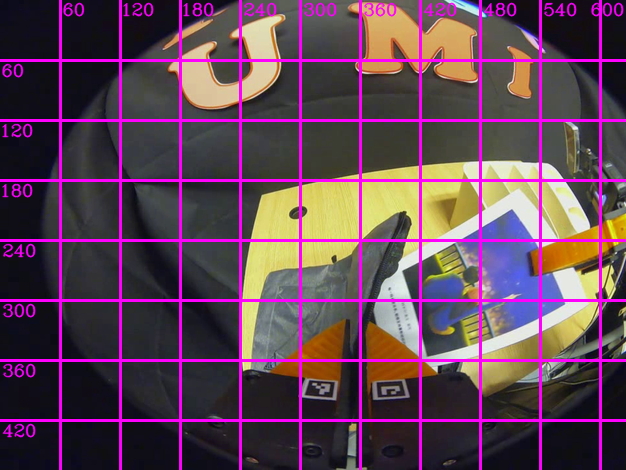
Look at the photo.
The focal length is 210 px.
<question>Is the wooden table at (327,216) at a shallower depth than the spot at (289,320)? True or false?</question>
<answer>False.</answer>
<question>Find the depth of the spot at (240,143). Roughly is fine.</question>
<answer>The spot at (240,143) sits about 55 centimeters away.</answer>
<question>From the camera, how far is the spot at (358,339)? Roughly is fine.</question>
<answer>About 10 centimeters.</answer>
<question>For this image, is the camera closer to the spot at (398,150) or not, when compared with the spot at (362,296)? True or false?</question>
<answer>False.</answer>
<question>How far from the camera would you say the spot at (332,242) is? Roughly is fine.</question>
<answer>The camera is 53 centimeters from the spot at (332,242).</answer>
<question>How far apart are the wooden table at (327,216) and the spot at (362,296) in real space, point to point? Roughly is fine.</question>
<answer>Around 48 centimeters, point to point.</answer>
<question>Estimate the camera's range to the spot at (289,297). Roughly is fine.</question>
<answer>Close to 39 centimeters.</answer>
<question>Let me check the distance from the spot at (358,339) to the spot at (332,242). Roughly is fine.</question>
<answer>About 43 centimeters.</answer>
